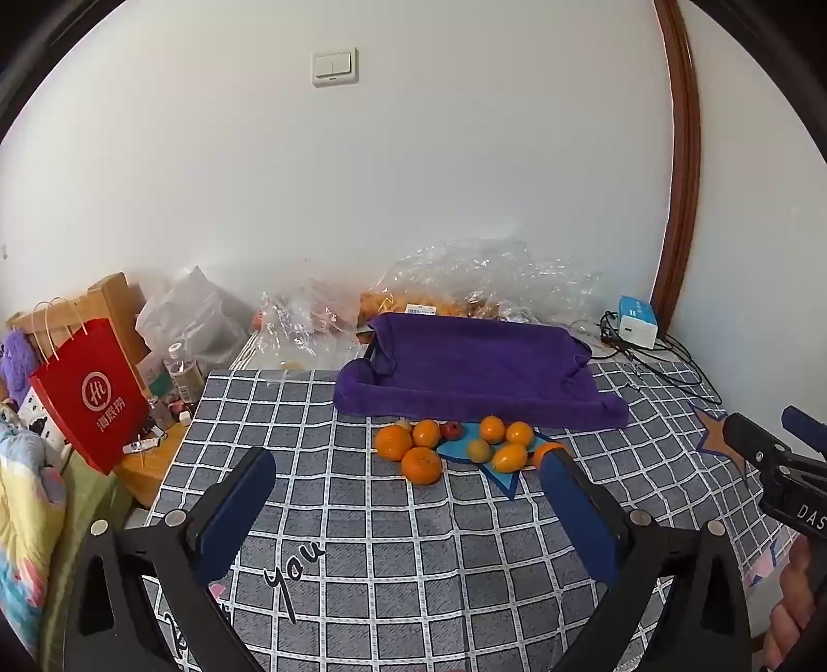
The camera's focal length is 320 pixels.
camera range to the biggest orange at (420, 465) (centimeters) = 30.2
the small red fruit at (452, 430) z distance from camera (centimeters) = 35.6
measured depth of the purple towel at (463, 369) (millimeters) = 467
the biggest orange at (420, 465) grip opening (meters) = 0.041
